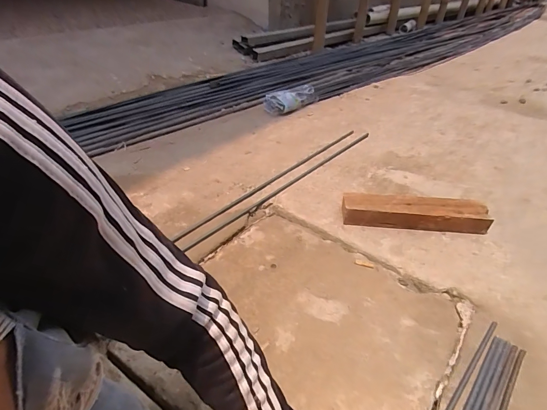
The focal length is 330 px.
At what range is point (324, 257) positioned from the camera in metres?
0.769

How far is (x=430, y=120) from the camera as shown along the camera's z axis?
1.426 metres

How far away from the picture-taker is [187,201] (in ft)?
2.976

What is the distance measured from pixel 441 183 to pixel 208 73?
1366mm

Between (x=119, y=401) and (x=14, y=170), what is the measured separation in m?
0.450

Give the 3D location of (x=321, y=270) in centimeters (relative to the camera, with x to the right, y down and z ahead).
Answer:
(10.6, 14.5, 73.4)

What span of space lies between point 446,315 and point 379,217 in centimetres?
26.3

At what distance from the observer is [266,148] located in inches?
46.64

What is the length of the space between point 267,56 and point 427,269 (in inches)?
76.40

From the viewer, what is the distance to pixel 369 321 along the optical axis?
0.629 meters

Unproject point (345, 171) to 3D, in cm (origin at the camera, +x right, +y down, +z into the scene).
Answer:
(22.6, -10.4, 104.8)

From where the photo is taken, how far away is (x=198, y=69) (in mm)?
1894

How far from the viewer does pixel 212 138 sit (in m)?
1.224

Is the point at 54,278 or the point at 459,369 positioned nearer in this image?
the point at 54,278

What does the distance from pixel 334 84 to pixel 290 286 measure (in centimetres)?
135.4

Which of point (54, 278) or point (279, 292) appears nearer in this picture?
point (54, 278)

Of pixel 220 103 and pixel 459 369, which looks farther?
pixel 220 103

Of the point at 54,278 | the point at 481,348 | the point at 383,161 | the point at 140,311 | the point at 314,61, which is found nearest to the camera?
the point at 54,278

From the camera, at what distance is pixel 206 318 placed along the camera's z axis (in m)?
0.302

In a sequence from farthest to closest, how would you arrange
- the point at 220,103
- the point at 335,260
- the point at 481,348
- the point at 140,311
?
the point at 220,103
the point at 335,260
the point at 481,348
the point at 140,311

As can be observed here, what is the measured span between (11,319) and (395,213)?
0.766 m

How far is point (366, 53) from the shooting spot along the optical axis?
8.048ft

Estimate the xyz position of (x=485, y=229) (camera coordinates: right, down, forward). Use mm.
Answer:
(512, 60, 805)
